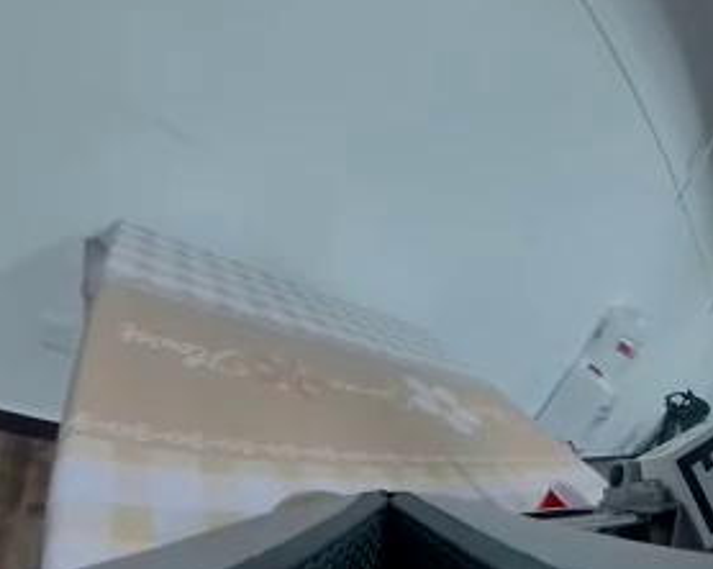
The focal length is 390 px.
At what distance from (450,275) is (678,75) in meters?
1.722

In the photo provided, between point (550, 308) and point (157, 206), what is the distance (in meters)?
1.680

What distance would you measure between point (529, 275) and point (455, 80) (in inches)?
34.77

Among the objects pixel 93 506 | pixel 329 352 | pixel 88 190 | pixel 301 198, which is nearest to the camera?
pixel 93 506

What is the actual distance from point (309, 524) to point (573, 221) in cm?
180.2

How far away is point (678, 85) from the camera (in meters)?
1.545

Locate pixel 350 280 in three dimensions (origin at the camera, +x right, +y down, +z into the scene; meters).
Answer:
(-0.021, -0.012, 1.212)

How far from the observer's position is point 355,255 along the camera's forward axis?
1.184m

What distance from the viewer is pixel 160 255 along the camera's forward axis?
0.733 m

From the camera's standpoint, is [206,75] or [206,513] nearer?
[206,513]

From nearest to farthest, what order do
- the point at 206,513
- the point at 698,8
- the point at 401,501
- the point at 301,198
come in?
1. the point at 401,501
2. the point at 206,513
3. the point at 301,198
4. the point at 698,8

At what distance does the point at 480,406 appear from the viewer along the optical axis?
0.839m

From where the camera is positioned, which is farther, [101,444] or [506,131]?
[506,131]

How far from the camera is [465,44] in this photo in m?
1.054

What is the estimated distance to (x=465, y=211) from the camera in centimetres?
129.7

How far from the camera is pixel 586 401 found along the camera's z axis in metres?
1.940

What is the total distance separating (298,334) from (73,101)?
0.730 metres

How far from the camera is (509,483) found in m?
0.543

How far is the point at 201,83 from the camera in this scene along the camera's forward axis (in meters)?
0.836

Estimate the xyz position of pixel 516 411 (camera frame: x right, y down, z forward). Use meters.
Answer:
(0.421, 0.336, 0.941)

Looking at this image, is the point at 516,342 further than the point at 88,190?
Yes

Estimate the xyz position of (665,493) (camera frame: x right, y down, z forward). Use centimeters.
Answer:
(18.9, 12.9, 17.8)

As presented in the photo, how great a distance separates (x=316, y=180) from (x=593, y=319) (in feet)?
5.867
